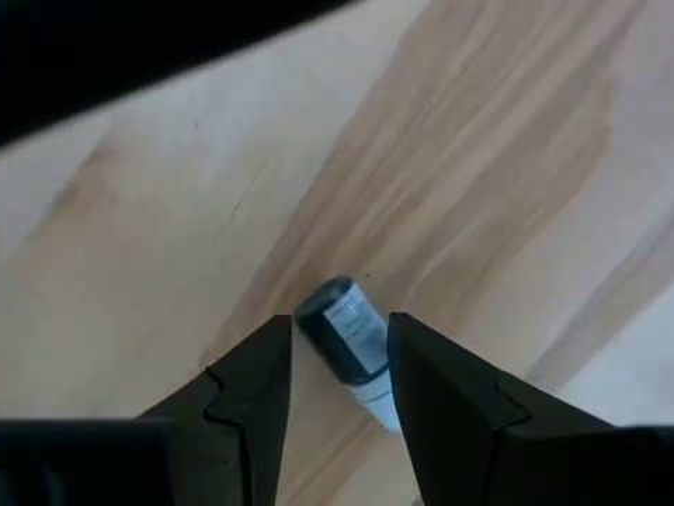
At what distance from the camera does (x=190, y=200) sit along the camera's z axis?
0.123 m

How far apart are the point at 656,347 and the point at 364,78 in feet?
0.396

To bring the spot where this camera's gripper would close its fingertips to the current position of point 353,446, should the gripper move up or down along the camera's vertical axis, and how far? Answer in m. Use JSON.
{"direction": "down", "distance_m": 0.038}

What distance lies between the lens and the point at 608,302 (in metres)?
0.142

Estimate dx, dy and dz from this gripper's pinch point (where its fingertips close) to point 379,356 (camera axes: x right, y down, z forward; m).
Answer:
(0.009, 0.006, 0.008)

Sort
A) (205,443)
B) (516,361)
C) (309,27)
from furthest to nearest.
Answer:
(516,361) → (309,27) → (205,443)

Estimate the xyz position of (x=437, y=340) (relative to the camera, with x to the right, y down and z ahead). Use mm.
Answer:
(19, 17, 89)

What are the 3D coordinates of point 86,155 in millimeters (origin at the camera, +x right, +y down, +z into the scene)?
(-68, -26, 118)

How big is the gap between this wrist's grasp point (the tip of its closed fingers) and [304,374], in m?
0.030

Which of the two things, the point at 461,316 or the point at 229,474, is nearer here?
the point at 229,474

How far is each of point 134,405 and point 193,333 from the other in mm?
28

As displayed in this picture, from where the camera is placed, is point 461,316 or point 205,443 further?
point 461,316

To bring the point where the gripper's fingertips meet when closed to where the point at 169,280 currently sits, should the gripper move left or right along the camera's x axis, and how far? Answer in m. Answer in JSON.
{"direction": "left", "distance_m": 0.049}

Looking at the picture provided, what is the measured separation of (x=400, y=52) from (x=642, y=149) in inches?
2.98

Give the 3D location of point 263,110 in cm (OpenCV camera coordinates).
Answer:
(-2.0, -3.8, 12.2)

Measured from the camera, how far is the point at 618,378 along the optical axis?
146mm

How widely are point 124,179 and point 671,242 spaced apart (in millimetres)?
160

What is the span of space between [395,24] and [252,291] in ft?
0.271

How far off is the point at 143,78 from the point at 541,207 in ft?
0.380

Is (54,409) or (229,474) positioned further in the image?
(54,409)

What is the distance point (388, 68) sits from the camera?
0.125 m

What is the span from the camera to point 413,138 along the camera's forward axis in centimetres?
12.8

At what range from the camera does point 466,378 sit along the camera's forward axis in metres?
0.073

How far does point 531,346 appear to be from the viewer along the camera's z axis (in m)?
0.141

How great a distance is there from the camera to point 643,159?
138mm

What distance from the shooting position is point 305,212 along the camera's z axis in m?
0.127

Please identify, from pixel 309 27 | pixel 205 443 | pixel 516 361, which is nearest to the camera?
pixel 205 443
